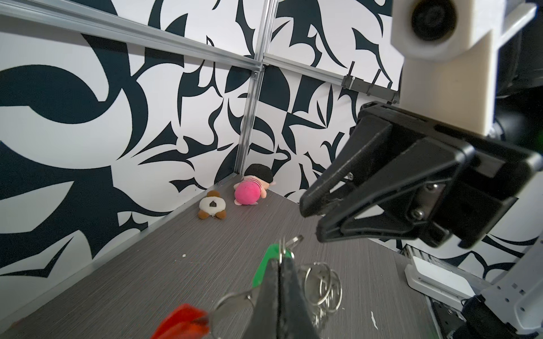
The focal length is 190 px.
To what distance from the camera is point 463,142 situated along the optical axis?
101 mm

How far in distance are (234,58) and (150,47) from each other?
259 mm

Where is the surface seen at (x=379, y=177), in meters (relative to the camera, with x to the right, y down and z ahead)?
(0.056, 0.008, 0.105)

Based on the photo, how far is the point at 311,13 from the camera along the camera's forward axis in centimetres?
62.1

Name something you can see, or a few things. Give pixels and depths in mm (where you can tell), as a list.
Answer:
- pink plush toy [249,192]: 644 mm
- green tag [262,270]

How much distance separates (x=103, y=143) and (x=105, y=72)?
0.390ft

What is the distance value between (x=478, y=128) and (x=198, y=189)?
2.260ft

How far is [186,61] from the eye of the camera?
1.471 feet

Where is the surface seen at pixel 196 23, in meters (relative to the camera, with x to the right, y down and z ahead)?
(-0.187, -0.295, 0.429)

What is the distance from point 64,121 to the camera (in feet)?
0.95

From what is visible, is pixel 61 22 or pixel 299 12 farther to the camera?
pixel 299 12

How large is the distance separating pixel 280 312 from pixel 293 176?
740 millimetres

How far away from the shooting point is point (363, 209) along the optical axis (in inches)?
4.05

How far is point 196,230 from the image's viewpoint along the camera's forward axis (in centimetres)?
51.4

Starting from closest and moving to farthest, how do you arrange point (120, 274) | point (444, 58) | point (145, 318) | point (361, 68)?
point (444, 58)
point (145, 318)
point (120, 274)
point (361, 68)

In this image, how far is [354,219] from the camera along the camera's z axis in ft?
0.38

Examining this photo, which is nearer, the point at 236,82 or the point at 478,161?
the point at 478,161

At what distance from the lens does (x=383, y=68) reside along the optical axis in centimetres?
59.2
